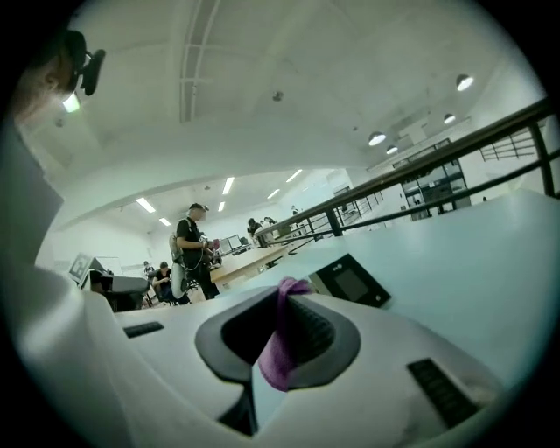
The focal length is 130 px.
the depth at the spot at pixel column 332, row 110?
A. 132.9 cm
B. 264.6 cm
B
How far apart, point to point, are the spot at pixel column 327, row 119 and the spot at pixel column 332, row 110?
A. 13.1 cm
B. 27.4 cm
B
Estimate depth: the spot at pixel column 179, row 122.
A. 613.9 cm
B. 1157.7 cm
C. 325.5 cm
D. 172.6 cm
D
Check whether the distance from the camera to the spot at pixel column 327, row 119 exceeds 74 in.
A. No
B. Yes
B
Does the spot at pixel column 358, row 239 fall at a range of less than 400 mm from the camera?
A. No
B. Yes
A
